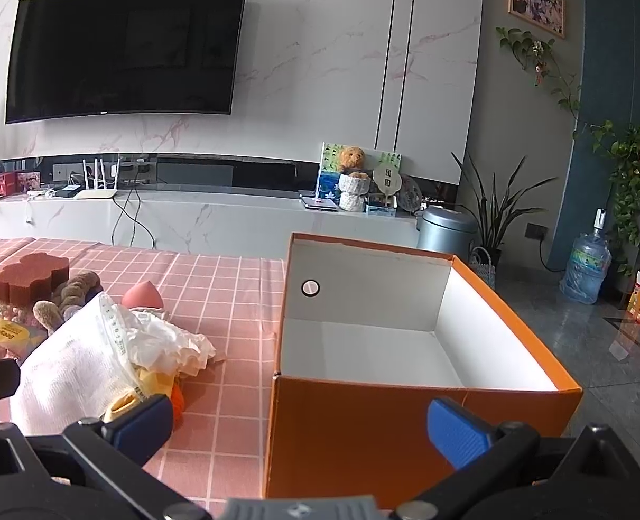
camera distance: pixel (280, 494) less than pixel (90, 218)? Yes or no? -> Yes.
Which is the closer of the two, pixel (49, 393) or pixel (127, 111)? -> Pixel (49, 393).
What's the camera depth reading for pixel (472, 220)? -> ~1.56 meters.
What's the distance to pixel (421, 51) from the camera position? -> ~1.69 meters.
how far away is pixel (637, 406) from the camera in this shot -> ~1.03 meters.
